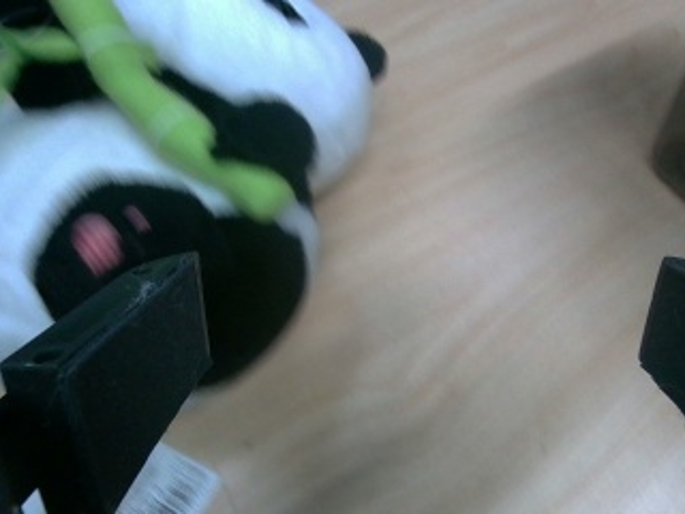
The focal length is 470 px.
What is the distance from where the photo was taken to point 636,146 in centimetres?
27.0

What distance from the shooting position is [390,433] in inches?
7.74

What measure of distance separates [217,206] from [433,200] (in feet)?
0.460

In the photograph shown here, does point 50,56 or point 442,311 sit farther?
point 442,311

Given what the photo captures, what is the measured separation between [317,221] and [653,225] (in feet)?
0.605

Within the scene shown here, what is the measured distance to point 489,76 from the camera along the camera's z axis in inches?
12.57

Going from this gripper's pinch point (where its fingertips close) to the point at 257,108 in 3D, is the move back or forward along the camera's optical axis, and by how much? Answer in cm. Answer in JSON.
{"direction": "forward", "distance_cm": 7.1}

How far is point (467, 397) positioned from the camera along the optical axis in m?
0.201

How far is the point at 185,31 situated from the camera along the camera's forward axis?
7.22 inches

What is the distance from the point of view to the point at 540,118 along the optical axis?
11.48 inches

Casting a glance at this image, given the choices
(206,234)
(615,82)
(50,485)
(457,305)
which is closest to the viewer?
(50,485)

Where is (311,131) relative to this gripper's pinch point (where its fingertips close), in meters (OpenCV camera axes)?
(-0.032, -0.053, 0.081)

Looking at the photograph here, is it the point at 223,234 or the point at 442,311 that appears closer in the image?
the point at 223,234

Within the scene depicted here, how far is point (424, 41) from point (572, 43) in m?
0.110

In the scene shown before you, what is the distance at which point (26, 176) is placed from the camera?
160 millimetres

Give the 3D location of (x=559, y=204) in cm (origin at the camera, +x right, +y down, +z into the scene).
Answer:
(12.3, -3.0, 25.3)

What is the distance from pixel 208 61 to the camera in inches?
7.31

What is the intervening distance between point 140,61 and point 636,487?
245 millimetres

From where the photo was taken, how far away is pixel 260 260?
0.167m

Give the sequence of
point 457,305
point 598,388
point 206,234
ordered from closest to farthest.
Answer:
point 206,234 < point 598,388 < point 457,305

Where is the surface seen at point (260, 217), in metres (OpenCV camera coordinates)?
(-0.028, -0.014, 0.163)

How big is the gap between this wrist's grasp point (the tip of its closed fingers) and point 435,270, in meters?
0.131

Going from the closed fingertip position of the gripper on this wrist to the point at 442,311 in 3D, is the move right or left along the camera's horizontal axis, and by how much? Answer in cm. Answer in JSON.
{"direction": "right", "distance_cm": 3.0}

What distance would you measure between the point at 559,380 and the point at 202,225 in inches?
6.42

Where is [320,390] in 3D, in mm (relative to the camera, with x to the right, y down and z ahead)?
(-10, 60, 211)

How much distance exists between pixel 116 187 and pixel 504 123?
0.232 m

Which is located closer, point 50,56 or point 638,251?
point 50,56
